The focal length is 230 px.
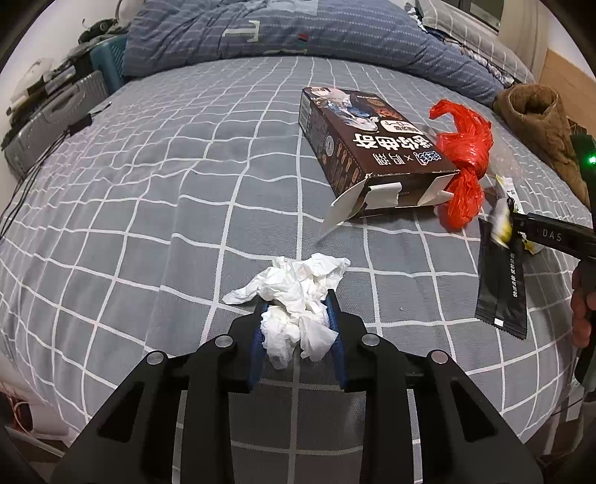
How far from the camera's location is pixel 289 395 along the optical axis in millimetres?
93

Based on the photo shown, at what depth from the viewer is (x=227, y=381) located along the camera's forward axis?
6.2 cm

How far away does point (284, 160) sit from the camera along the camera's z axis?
7.73 inches

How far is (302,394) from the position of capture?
9.4 cm

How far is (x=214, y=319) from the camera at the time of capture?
113mm

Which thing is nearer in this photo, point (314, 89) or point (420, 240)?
point (420, 240)

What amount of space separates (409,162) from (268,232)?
108 mm

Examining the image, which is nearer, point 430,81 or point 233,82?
point 233,82

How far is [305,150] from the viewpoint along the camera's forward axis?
0.207m

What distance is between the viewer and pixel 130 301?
0.119 metres

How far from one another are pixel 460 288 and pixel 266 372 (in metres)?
0.140

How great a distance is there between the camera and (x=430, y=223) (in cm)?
16.6

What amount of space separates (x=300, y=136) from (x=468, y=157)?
17.5cm

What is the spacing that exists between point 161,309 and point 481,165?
11.45 inches

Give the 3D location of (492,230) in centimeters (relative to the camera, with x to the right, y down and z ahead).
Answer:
(19.1, -1.4, 16.2)

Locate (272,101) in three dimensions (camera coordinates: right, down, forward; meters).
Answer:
(-0.035, -0.213, 0.292)

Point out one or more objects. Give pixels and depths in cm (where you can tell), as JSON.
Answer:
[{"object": "box", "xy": [368, 156], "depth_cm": 13.6}, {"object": "blue striped duvet", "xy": [298, 33]}, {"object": "crumpled white tissue", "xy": [294, 293], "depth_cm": 10.5}, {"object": "black wrapper", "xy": [502, 282]}, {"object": "suitcase", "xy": [48, 119]}, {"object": "grey checked bed", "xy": [148, 185], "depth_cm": 17.6}]

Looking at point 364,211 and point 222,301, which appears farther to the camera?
point 364,211
